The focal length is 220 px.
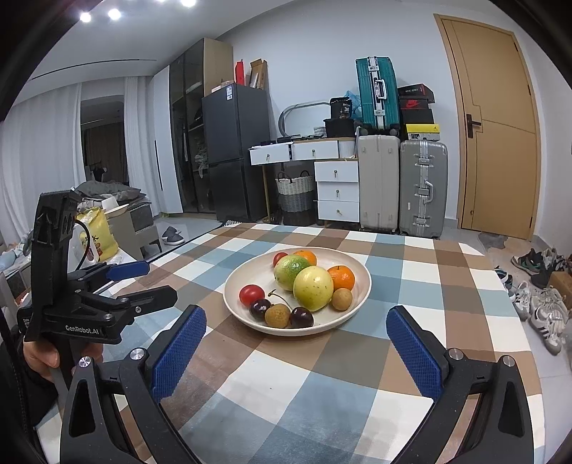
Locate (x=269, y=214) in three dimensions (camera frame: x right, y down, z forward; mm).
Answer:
(-272, -326, 2167)

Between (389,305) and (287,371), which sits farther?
(389,305)

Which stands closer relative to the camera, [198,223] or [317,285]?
[317,285]

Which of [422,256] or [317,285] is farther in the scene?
[422,256]

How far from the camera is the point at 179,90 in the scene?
208.6 centimetres

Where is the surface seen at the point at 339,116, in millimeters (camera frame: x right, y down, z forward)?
(336, -1019, 1469)

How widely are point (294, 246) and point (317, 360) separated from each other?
290 millimetres

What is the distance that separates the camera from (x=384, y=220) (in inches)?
61.23

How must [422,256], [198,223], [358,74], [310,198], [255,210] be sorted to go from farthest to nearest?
[198,223], [255,210], [310,198], [358,74], [422,256]

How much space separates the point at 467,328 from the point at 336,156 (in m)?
1.57

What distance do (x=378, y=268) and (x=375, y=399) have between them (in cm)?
23.1

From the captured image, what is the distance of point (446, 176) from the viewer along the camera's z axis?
116.1cm

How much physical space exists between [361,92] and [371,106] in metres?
0.13

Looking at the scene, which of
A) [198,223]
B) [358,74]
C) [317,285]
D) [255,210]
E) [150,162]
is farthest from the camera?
[150,162]

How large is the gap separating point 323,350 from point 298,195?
1.76 metres

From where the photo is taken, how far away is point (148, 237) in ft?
5.20

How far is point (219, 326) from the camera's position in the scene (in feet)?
0.84

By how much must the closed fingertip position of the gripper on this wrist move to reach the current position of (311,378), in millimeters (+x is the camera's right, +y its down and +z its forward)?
(13, 85, 49)

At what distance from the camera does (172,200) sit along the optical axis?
2.92 m

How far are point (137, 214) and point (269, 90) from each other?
181.9 cm

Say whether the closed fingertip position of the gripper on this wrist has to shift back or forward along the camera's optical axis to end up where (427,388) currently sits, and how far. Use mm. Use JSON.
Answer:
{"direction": "back", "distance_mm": 72}

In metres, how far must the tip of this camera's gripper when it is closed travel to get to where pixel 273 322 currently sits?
0.11

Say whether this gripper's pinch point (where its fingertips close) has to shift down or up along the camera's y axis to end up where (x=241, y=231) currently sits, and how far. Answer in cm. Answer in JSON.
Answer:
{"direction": "up", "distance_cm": 8.2}

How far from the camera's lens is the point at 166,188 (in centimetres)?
289.0

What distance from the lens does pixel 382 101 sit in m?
1.24

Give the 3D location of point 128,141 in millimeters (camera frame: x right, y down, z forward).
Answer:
(-2641, -1668, 2393)

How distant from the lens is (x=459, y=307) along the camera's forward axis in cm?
22.5
